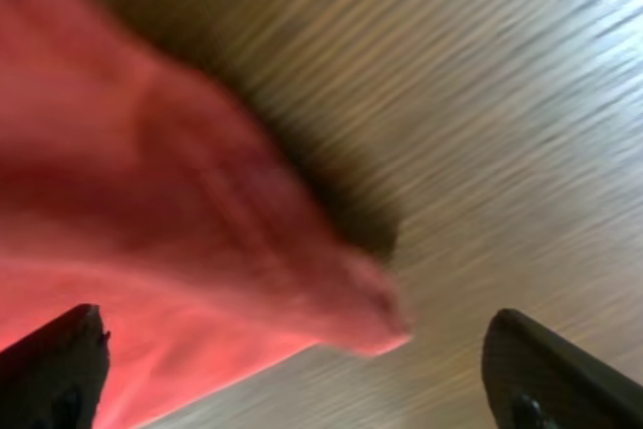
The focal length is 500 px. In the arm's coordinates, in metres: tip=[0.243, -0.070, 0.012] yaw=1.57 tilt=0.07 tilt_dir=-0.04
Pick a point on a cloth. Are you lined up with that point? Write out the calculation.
Cloth: pixel (42, 175)
Where the gripper would land: (294, 269)
Gap right in the image ≈ -0.052 m
Gap up in the image ≈ 0.021 m
Image right, in the arm's axes = (cos(yaw), sin(yaw)) = (cos(1.57), sin(1.57)) = (0.001, 1.000)
Image up, in the arm's axes = (-sin(yaw), cos(yaw)) = (-1.000, 0.001)
Move = gap right × image right + gap up × image up = -0.052 × (0.001, 1.000) + 0.021 × (-1.000, 0.001) = (-0.021, -0.052) m
New position = tip + move = (0.243, -0.070) + (-0.021, -0.052) = (0.222, -0.122) m
Length of the move = √((-0.021)² + (-0.052)²) = 0.056 m
Lined up (within 0.02 m)? 0.056 ≥ 0.02, so no
